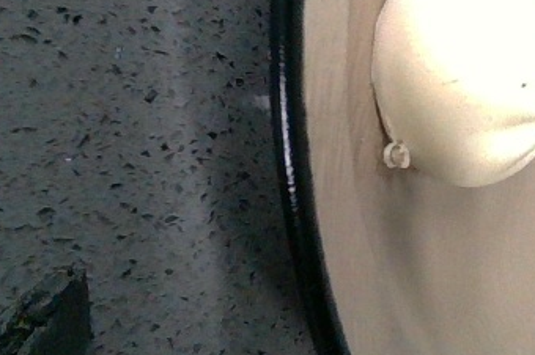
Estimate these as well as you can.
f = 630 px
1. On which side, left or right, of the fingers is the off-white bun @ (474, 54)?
Right.
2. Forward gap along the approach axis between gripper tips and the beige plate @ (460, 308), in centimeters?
About 6.0 cm, forward only.
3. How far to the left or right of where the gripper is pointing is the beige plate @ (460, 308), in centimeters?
Roughly 4.5 cm to the right.
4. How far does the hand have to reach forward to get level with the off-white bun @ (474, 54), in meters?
0.053 m from the fingertips.
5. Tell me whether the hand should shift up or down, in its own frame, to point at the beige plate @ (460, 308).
The gripper should go down.
